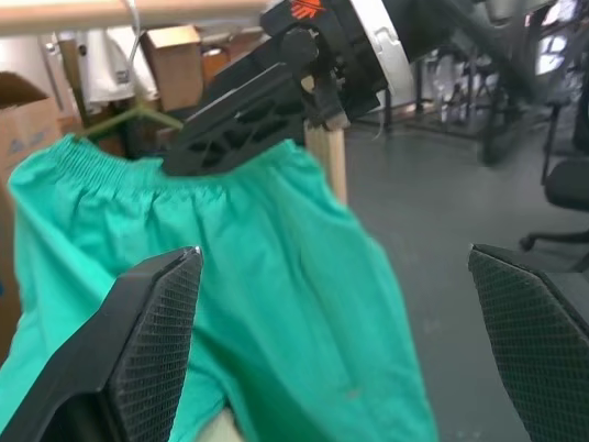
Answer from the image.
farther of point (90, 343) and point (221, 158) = Point (221, 158)
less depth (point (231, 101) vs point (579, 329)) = Point (579, 329)
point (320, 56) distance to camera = 0.179 m
